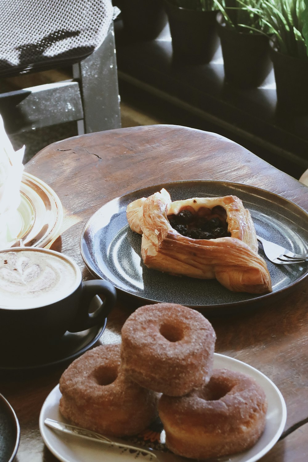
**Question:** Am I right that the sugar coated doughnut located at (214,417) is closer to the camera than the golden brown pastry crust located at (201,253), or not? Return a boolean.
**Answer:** True

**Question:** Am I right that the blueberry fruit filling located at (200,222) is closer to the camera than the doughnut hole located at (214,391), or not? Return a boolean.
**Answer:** False

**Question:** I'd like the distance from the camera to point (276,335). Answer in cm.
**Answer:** That's 62.0 centimetres.

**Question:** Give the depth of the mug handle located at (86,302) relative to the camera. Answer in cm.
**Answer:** Maybe 58.1 centimetres.

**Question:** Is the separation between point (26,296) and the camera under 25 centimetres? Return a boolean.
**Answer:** False

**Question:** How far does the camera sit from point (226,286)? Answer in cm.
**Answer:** Approximately 66.3 centimetres.

